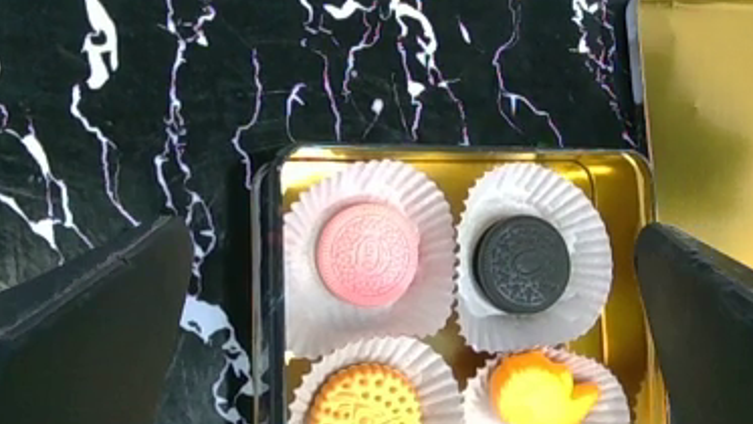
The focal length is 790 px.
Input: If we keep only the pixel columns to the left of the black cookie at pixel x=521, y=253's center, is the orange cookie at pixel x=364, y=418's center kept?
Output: Yes.
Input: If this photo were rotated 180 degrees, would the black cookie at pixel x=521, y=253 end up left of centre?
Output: Yes.
